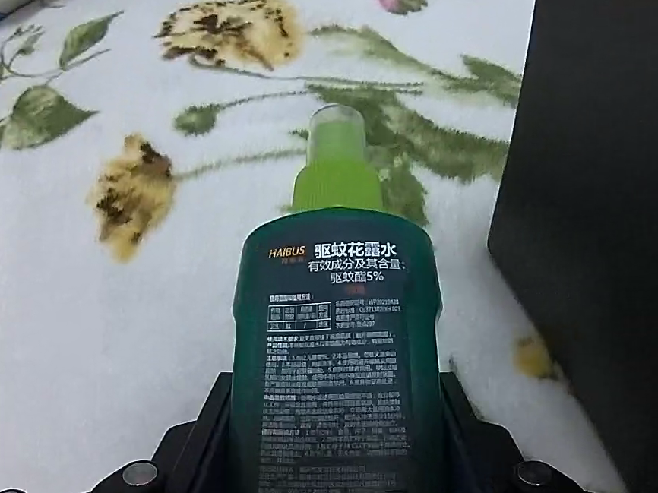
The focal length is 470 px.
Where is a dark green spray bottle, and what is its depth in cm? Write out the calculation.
Location: (336, 397)
Opposite edges: (234, 369), (438, 373)
Apparent span = √((438 - 234)² + (373 - 369)²) = 204 px
Physical span ≈ 4.3 cm
Distance from the camera = focal length × physical span / apparent span = 470 × 4.3 / 204 = 9.9 cm
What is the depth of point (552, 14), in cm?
6.4
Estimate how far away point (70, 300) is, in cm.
13.5
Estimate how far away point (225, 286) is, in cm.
13.5
